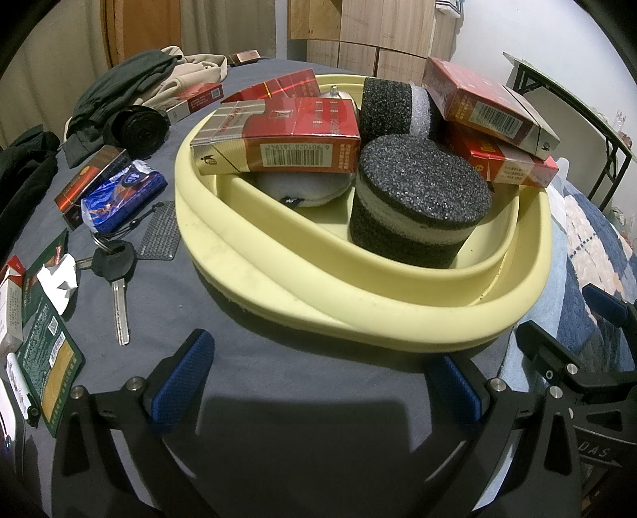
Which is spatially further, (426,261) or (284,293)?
(426,261)

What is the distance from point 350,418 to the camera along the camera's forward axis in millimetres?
88

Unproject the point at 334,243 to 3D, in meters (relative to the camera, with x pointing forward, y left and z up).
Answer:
(0.099, -0.008, 0.008)

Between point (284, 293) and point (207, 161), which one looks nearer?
point (284, 293)

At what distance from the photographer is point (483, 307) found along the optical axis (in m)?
0.074

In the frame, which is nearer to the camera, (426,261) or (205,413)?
(205,413)

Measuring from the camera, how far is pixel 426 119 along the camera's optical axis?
117mm

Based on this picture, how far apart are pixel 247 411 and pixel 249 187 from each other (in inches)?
4.21

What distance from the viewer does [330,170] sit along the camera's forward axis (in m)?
0.117

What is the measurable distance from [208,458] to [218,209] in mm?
113

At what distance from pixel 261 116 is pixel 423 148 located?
0.295 feet

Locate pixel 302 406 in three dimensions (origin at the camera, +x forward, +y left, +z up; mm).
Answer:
(91, 5, -61)

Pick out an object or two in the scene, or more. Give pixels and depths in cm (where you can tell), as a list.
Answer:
- green packet [44,331]
- blue packet [124,199]: 14.3 cm
- key [118,287]: 11.2 cm
- pale yellow basin [279,279]: 8.6 cm
- dark red box [92,183]
- black roll [139,130]: 17.4 cm

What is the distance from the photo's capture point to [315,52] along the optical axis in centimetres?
145.6

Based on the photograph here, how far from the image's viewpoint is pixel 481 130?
0.100m

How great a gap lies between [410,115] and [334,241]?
94 millimetres

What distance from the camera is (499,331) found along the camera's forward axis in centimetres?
7.2

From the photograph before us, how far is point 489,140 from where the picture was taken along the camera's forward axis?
0.109 meters
